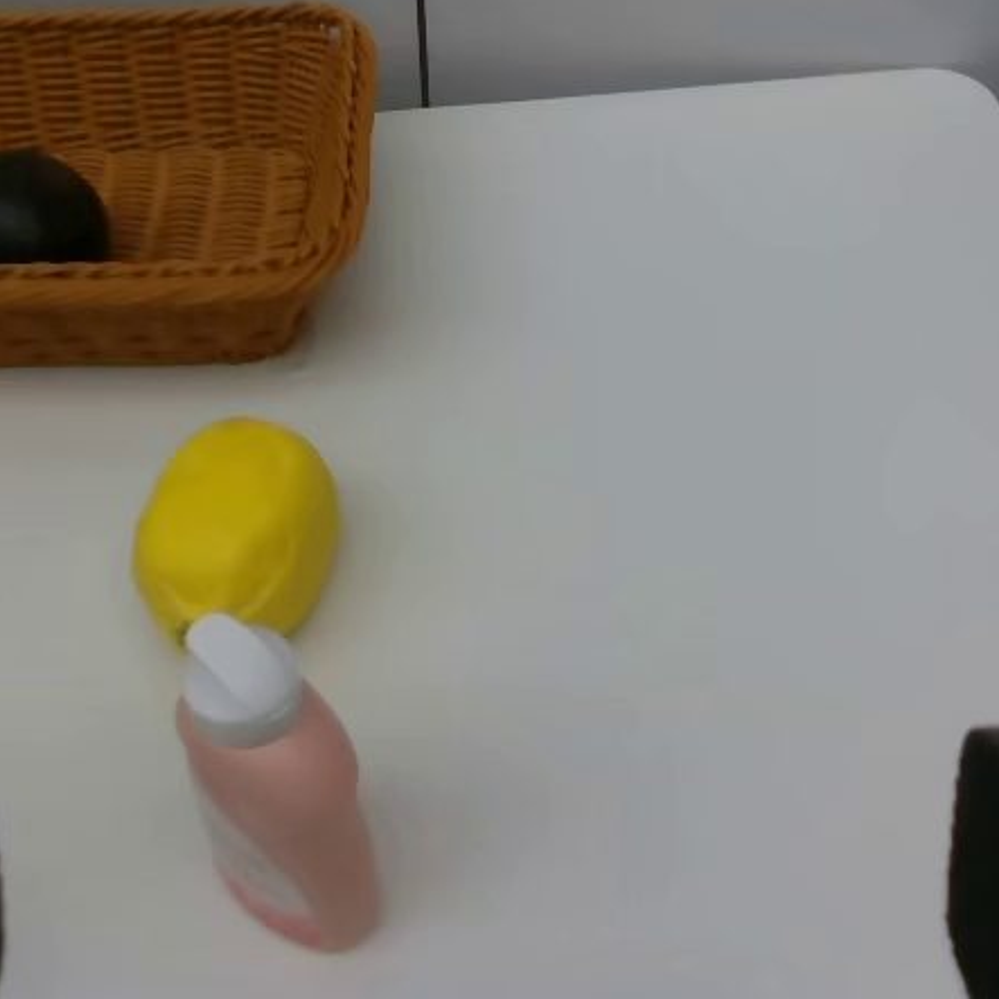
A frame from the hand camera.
How wide does the pink bottle located at column 271, row 752 measure? I need it in cm.
=> Approx. 4.3 cm.
In the actual world, the lemon located at column 240, row 519 is how far from the dark brown basket located at column 219, row 125? I need it in cm.
=> Approx. 28.0 cm.
Estimate the camera's range to the dark brown basket located at column 219, row 125. I need it in cm.
=> Approx. 65.2 cm.
